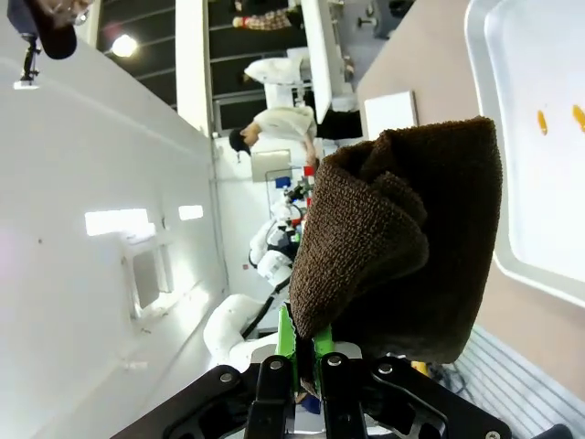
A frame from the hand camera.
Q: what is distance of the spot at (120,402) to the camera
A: 2.13 meters
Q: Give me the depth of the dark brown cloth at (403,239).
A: 0.11 meters
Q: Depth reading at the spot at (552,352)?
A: 0.29 meters
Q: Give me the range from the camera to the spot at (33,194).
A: 1.58 meters
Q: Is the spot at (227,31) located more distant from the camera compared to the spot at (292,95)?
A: yes
